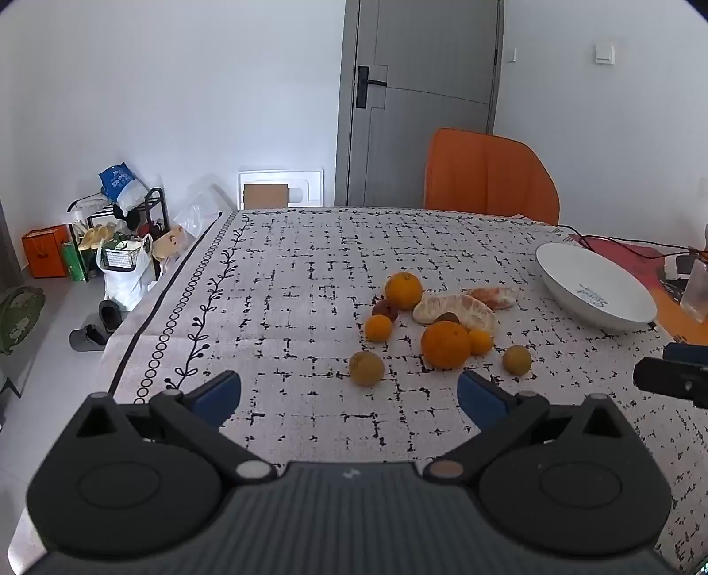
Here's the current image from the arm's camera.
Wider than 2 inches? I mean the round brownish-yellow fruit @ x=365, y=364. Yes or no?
No
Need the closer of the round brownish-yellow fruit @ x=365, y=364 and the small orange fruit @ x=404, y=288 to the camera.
I'd say the round brownish-yellow fruit.
